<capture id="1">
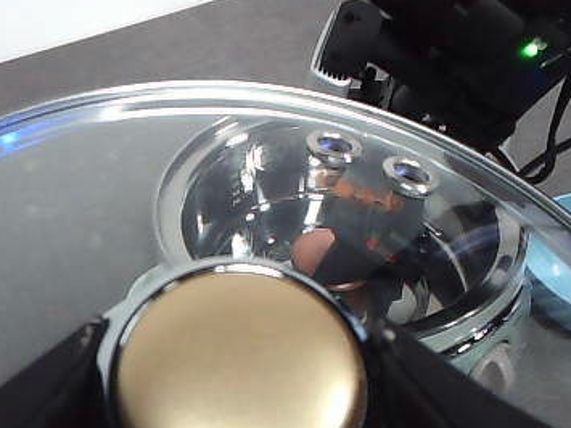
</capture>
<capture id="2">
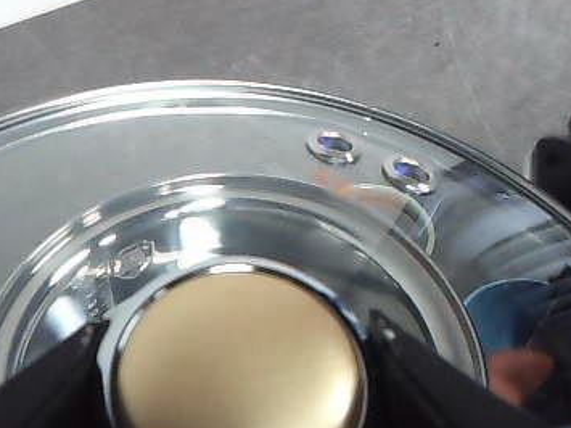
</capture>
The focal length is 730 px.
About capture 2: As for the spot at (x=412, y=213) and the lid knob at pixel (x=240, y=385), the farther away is the spot at (x=412, y=213).
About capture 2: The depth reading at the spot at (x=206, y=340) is 11 cm.
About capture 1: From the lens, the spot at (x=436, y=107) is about 37 cm away.
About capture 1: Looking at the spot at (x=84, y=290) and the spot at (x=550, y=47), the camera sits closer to the spot at (x=84, y=290).
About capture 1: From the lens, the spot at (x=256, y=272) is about 12 cm away.
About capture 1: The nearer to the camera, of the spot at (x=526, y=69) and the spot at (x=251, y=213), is the spot at (x=251, y=213).
